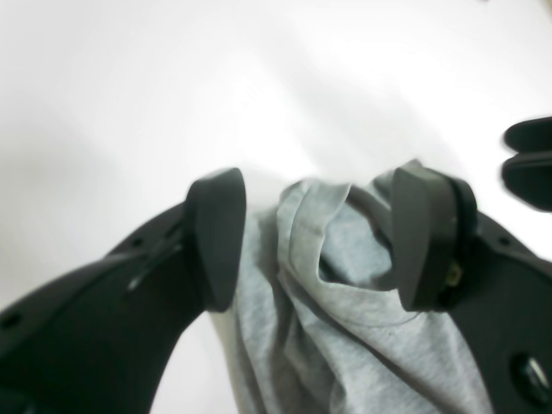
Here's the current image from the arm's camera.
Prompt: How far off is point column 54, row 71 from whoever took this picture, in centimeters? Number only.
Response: 26.3

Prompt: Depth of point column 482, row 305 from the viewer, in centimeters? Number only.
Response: 7.3

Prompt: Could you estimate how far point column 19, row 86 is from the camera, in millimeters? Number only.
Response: 252

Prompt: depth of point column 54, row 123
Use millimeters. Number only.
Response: 248

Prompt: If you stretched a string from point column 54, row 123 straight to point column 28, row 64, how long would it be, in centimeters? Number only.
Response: 5.0

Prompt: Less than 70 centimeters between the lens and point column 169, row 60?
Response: Yes.

